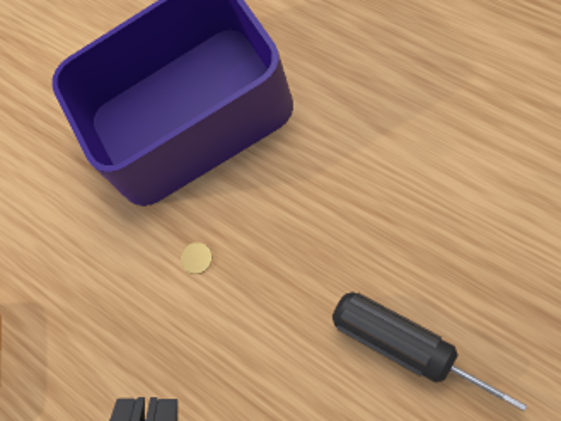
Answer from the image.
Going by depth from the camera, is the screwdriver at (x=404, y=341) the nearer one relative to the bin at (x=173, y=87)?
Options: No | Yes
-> Yes
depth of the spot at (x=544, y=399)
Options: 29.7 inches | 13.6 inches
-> 13.6 inches
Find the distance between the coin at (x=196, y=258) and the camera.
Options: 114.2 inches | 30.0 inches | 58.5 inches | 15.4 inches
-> 15.4 inches
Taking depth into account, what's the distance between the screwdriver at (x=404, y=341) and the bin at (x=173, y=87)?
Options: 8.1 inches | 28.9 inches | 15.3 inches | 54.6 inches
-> 8.1 inches
